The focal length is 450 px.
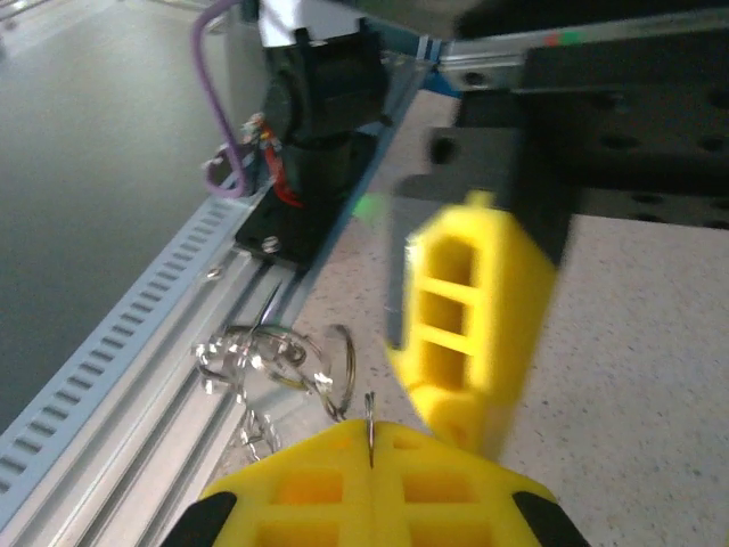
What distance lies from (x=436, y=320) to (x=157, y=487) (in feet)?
0.801

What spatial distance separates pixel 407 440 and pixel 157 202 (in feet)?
1.295

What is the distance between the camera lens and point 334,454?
0.247 ft

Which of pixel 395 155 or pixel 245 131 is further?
pixel 395 155

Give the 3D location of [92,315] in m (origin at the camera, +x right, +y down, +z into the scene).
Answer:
(-0.203, 0.027, 0.328)

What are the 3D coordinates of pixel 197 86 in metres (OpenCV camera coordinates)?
(-0.203, -0.231, 0.534)

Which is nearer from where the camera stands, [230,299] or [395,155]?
[230,299]

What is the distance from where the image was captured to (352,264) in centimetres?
38.1

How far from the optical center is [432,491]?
0.236 feet

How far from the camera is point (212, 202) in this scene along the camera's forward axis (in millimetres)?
412

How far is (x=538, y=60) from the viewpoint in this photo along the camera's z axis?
8.1cm

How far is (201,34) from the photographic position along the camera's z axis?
0.273 m

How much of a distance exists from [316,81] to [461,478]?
0.291 meters

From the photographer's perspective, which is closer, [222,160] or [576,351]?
[576,351]

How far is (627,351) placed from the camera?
13.89 inches

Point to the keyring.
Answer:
(369, 413)

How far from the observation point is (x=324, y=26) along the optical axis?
0.294 metres

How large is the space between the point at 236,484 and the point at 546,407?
0.977ft
